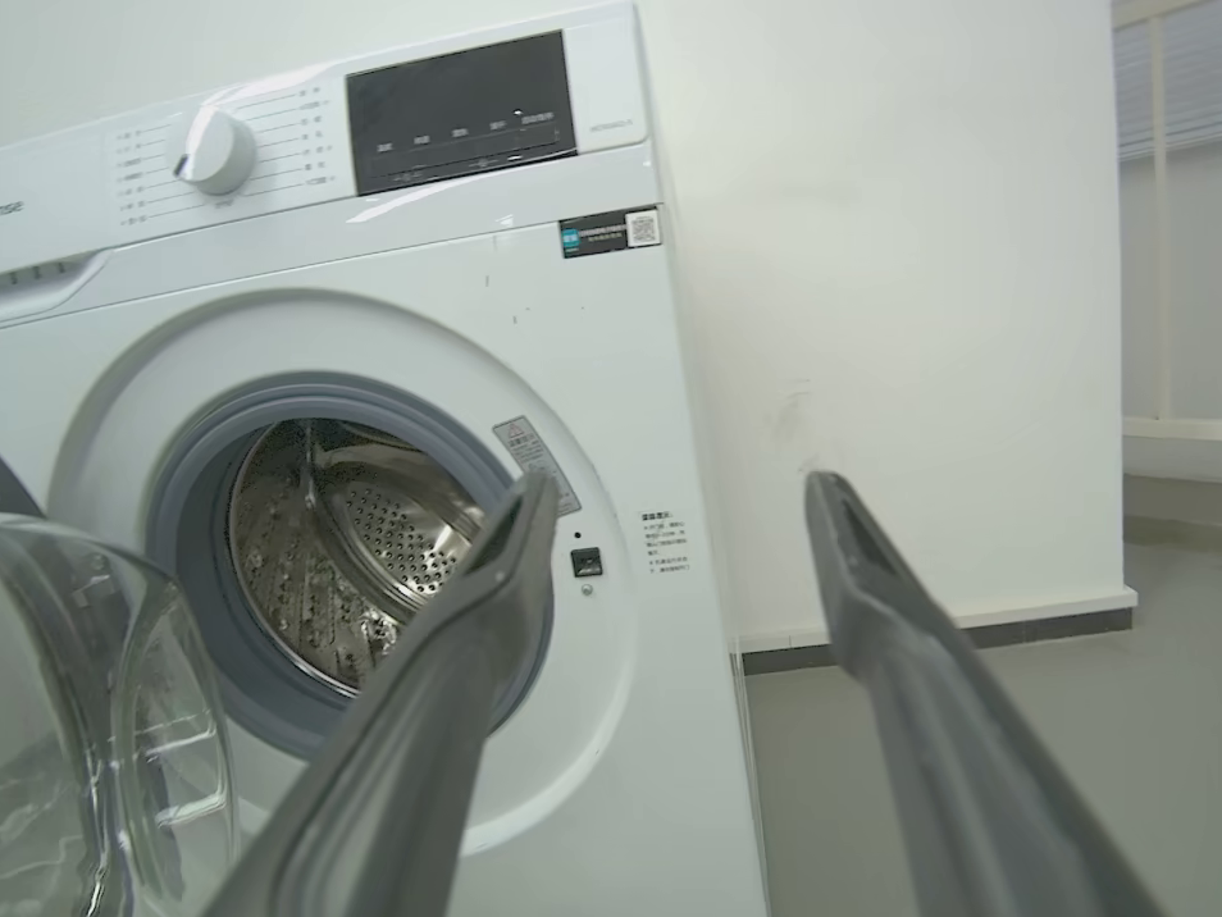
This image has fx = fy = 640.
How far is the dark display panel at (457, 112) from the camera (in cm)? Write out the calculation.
Actual size ≈ 15.1 cm
Edges: (350, 133), (569, 92)
Apparent size = √((569 − 350)² + (133 − 92)²) = 223 px
Depth = focal length × actual size ÷ apparent size = 640 × 15.1 ÷ 223 = 43.3 cm
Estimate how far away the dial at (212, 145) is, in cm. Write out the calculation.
Actual size ≈ 5.3 cm
Edges: (192, 185), (228, 114)
Apparent size = √((228 − 192)² + (185 − 114)²) = 80 px
Depth = focal length × actual size ÷ apparent size = 640 × 5.3 ÷ 80 = 42.4 cm
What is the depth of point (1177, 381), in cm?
131.5
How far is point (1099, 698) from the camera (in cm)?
92.1
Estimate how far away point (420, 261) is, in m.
0.427
